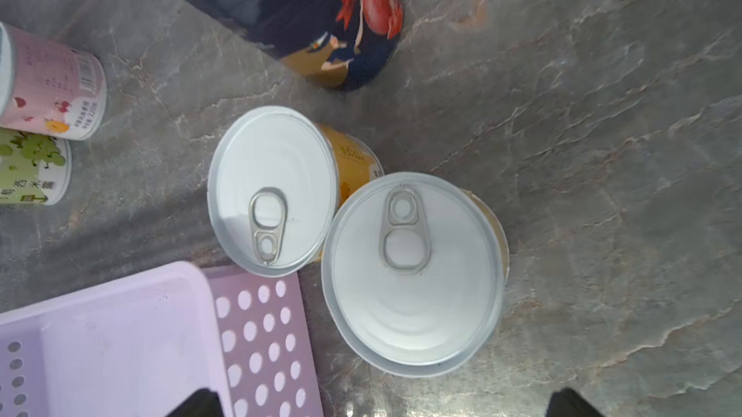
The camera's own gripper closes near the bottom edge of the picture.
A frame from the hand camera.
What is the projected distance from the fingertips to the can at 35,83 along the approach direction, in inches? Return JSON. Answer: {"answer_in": 8.3}
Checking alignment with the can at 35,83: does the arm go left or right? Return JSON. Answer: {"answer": "left"}
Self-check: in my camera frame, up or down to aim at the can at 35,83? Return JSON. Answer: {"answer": "up"}
